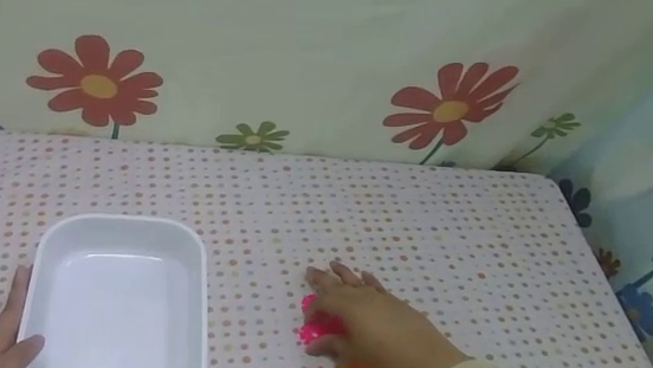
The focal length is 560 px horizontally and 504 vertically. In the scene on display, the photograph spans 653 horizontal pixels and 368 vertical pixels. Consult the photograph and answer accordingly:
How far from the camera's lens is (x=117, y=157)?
68.8cm

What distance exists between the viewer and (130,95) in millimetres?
634

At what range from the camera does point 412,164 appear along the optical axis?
826 millimetres

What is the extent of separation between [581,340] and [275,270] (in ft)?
1.183

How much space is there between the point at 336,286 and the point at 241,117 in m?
0.264

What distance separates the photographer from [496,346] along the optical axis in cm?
66.6

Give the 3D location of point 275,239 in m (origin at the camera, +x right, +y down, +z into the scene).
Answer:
(-0.062, 0.074, 0.674)

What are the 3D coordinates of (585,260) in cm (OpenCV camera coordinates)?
(32.7, 10.9, 79.3)

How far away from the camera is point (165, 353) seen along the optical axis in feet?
1.770

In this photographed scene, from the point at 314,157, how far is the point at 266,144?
7.2 centimetres

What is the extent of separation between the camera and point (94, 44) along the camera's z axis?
56.3 cm

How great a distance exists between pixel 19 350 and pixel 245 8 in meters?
0.409

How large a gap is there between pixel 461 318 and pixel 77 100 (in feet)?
1.741

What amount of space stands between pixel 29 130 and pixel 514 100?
0.625 m

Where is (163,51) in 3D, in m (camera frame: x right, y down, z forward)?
(-0.173, -0.157, 0.581)

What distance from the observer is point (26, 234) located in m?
0.581

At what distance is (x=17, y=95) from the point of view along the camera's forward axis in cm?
61.2

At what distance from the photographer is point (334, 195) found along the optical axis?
0.746 metres
